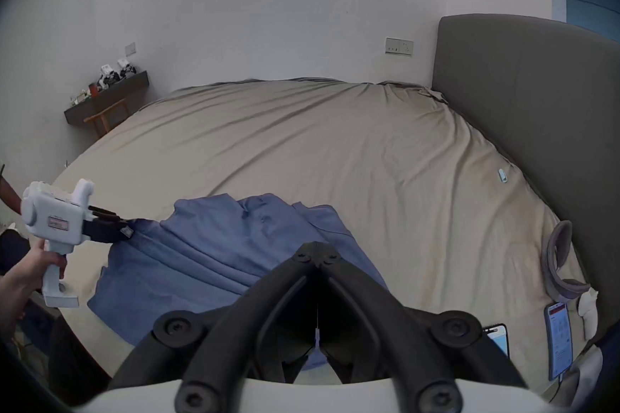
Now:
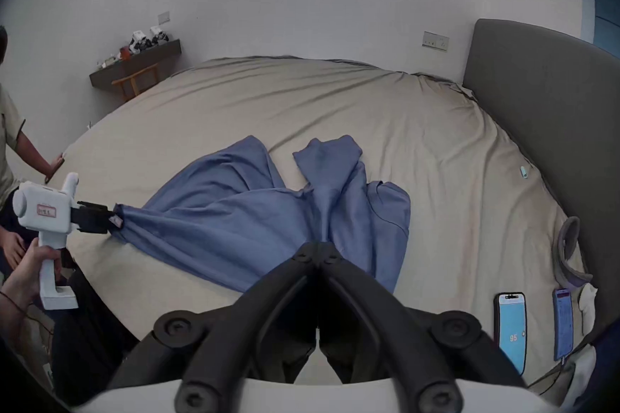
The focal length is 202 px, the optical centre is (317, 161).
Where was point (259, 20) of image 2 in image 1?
[221, 45]
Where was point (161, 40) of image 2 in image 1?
[129, 73]
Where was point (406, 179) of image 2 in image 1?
[360, 208]
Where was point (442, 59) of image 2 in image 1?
[407, 64]
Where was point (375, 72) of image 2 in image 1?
[339, 87]
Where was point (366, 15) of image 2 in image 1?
[325, 28]
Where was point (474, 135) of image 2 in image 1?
[444, 142]
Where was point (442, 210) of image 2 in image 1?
[400, 242]
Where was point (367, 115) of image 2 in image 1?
[322, 137]
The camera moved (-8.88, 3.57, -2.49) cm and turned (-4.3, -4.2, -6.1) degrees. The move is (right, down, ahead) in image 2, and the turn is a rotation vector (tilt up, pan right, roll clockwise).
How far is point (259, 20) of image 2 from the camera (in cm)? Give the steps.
In image 1: (221, 45)
Lens distortion: too large to triangulate
Estimated depth ≈ 114.6 cm
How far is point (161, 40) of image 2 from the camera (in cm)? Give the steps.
In image 1: (129, 73)
Lens distortion: too large to triangulate
Estimated depth ≈ 121.3 cm
